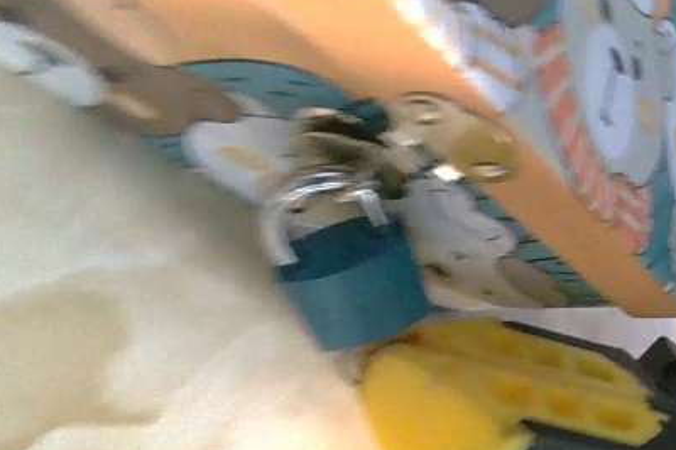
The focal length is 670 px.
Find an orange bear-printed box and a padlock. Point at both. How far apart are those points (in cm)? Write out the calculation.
Orange bear-printed box: at (536, 26), depth ≈ 9.2 cm
Padlock: at (352, 273), depth ≈ 11.8 cm
Offset in the image plane ≈ 4.4 cm
Depth offset = 11.8 - 9.2 = 2.6 cm
Total distance = √(offset in the image plane² + depth offset²) = √(4.4² + 2.6²) = 5.1 cm
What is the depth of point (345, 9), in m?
0.074
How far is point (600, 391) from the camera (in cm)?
15.0
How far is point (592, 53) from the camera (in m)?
0.106
